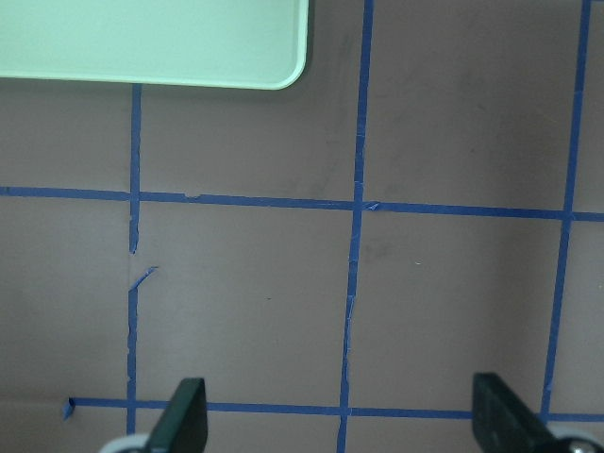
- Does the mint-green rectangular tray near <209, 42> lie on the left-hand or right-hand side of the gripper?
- left
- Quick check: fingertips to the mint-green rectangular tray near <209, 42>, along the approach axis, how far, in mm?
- 320 mm
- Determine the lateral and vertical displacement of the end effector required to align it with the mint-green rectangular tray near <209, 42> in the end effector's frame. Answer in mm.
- 114 mm to the left; 219 mm up
